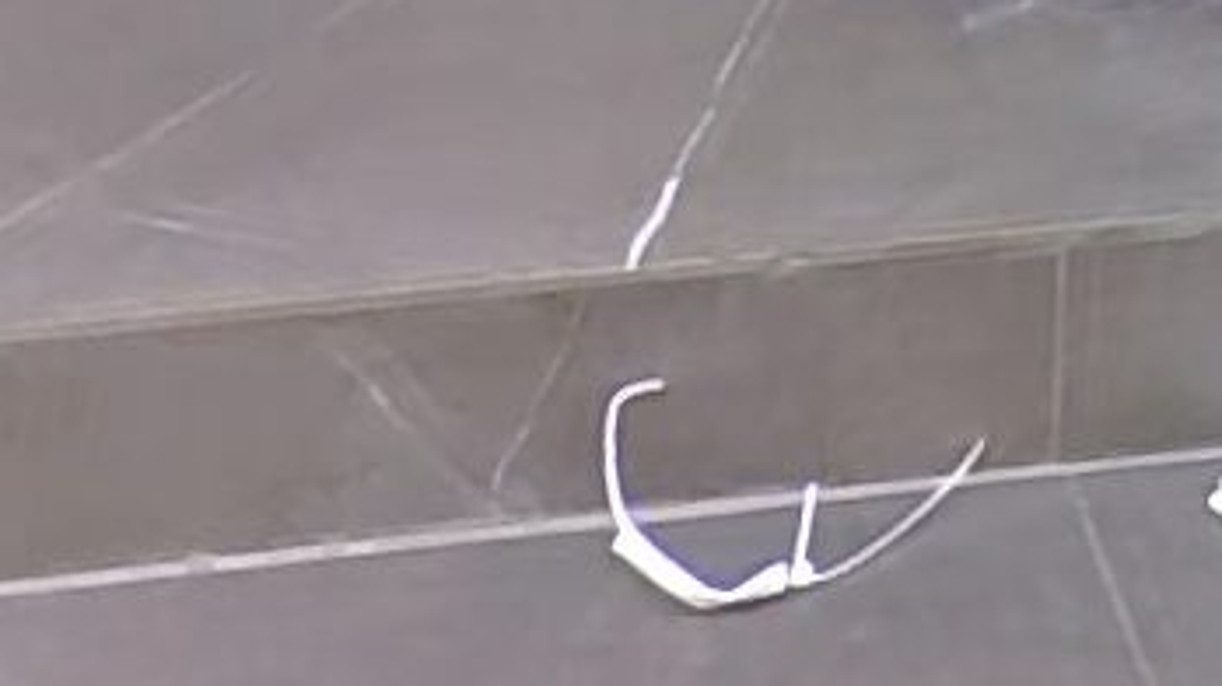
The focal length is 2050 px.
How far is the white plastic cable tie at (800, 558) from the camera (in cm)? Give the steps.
Edges: (601, 415), (964, 482)
Actual size ≈ 18.7 cm
Size in pixels = √((964 − 601)² + (482 − 415)²) = 369 px
Distance from the camera = focal length × actual size / size in pixels = 2050 × 18.7 / 369 = 103.9 cm
